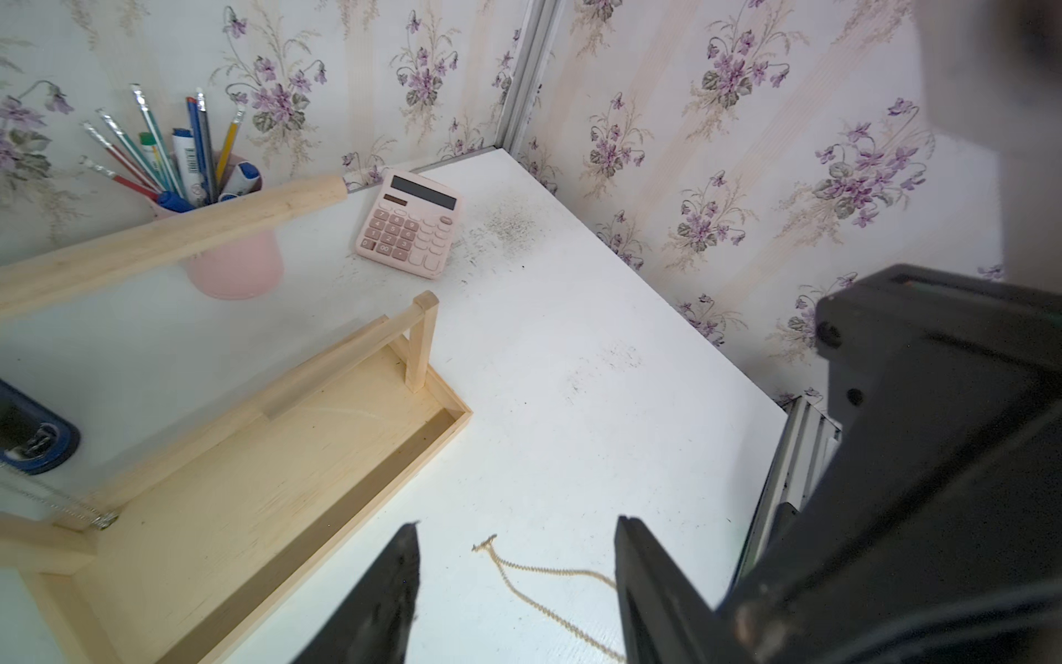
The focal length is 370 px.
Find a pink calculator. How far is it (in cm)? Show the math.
Position in the image: (407, 233)
Edge pixels: (371, 209), (453, 238)
Size in pixels = √((453 - 371)² + (238 - 209)²) = 87 px
Physical size ≈ 12.0 cm
Distance = focal length × physical size / size in pixels = 370 × 12.0 / 87 = 51.0 cm
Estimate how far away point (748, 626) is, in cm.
6.6
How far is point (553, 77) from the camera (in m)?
0.690
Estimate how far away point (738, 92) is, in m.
0.533
